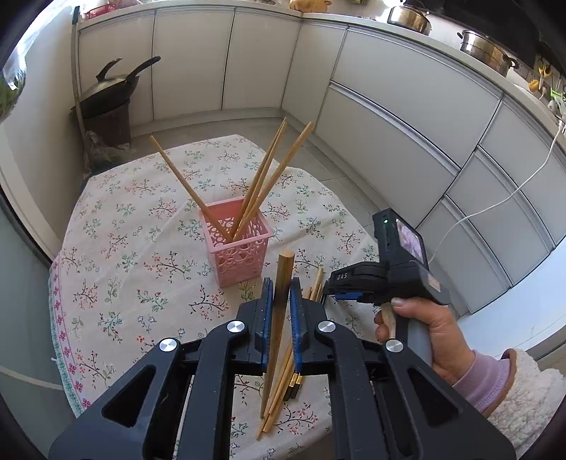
pink basket position in the image: (241, 248)
floral-clothed tabletop pixel: (142, 226)
